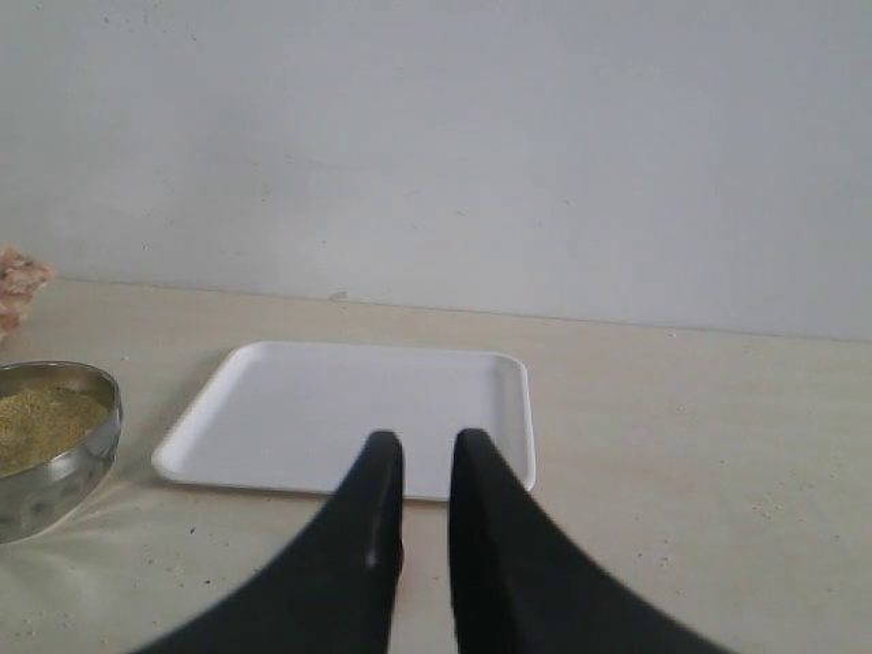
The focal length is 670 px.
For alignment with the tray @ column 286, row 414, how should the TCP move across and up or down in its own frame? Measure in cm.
left: 11.0 centimeters, then down: 19.5 centimeters
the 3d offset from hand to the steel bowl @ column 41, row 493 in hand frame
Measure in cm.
left: 21.1 centimeters, then down: 15.7 centimeters, then forward: 21.1 centimeters
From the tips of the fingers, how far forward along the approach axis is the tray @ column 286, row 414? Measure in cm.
36.0 centimeters
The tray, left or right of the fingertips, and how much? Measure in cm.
left: 11.0 centimeters
